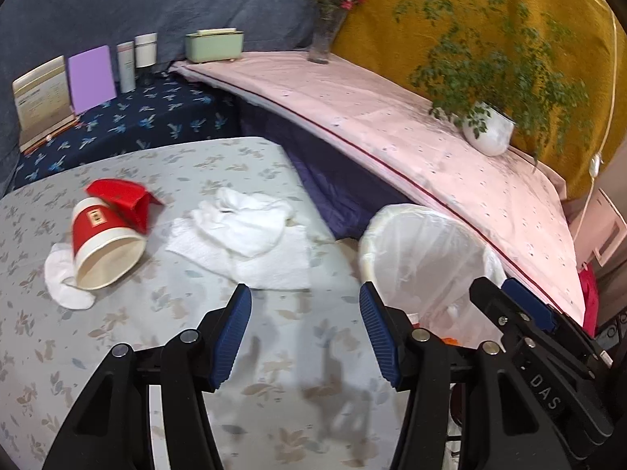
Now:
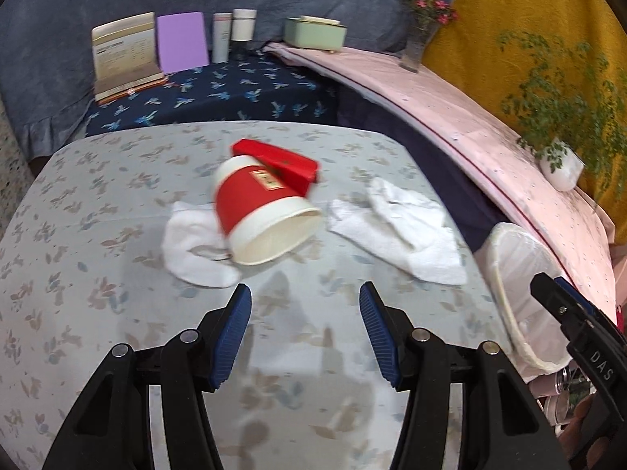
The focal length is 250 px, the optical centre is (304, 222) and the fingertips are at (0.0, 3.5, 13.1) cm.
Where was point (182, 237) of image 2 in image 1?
[55, 272]
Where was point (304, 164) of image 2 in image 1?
[134, 193]
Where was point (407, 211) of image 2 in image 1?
[236, 218]
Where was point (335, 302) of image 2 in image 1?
[162, 316]
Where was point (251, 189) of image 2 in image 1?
[84, 227]
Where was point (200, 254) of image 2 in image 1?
[69, 284]
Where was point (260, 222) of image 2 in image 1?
[83, 255]
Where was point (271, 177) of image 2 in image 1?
[100, 214]
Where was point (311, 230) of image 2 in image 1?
[138, 254]
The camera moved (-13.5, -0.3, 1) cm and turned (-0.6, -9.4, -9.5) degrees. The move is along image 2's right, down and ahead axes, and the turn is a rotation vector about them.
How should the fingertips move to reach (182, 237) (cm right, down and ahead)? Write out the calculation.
Same point in image 1: (55, 272)
Lens distortion: too large to triangulate
Depth by eye: about 18.8 cm
Right of the camera: about -10.0 cm
Down from the camera: about 1.2 cm
Offset = (right, down, depth) - fingertips = (-10.0, 1.2, 18.8) - (0.0, 3.5, 13.1) = (-10.0, -2.3, 5.7) cm
Between the fingers? no
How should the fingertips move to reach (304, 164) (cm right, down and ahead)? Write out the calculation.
Same point in image 1: (134, 193)
Lens distortion: too large to triangulate
Depth by eye: about 23.0 cm
Right of the camera = (x - centre x) * depth / focal length = (304 - 304) * 23.0 / 250 = 0.0 cm
Down from the camera = (y - centre y) * depth / focal length = (164 - 222) * 23.0 / 250 = -5.3 cm
Offset = (right, down, depth) - fingertips = (0.0, -5.3, 23.0) - (0.0, 3.5, 13.1) = (0.0, -8.8, 9.9) cm
Between the fingers? no
